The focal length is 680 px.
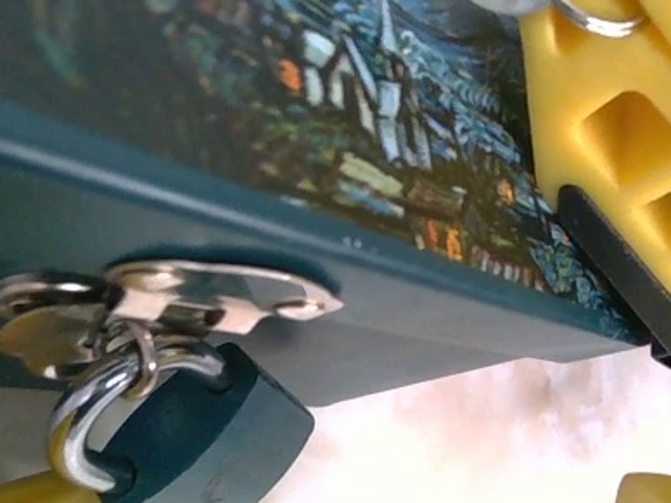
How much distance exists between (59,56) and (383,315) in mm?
40

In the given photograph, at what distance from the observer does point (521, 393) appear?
22.2 centimetres

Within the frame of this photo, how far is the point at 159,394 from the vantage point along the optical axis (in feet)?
0.268

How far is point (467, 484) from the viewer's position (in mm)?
185

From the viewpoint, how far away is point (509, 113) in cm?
8.7

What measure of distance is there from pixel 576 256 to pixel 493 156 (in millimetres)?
21

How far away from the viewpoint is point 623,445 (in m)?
0.270

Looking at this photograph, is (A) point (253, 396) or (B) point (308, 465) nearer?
(A) point (253, 396)

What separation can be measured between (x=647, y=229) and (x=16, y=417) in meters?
0.094

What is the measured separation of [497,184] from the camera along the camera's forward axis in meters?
0.079

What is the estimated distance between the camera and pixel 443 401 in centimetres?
18.8

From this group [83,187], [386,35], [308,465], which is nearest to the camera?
[83,187]

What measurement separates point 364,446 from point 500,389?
2.77 inches

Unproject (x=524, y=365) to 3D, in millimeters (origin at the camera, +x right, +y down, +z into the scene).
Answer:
(65, 39, 229)

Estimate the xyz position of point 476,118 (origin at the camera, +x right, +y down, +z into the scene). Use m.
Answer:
(0.017, -0.016, 0.079)

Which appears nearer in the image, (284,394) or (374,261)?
(374,261)

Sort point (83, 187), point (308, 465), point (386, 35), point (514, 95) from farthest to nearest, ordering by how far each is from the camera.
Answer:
1. point (308, 465)
2. point (514, 95)
3. point (386, 35)
4. point (83, 187)

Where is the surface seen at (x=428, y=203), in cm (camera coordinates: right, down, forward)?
(0.9, -0.5, 6.6)

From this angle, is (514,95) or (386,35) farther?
(514,95)

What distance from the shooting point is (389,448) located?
0.165 meters

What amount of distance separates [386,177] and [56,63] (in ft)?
0.099

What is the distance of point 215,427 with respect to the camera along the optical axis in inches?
3.04
